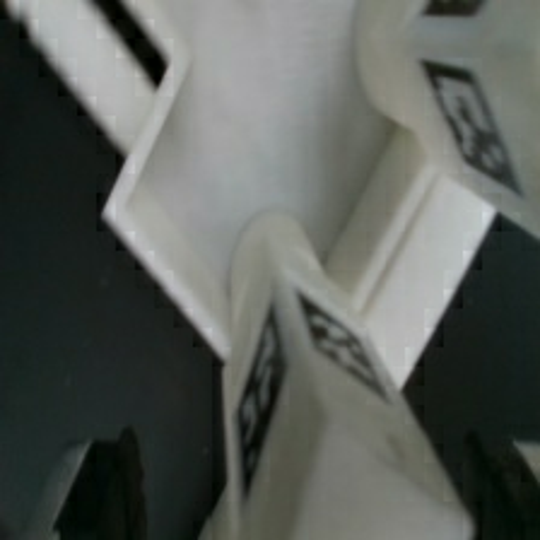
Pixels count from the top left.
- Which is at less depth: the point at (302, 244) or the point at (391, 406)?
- The point at (391, 406).
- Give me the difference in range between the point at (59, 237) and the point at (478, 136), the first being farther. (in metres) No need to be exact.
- 0.05 metres.
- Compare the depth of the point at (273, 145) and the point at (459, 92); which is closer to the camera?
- The point at (459, 92).
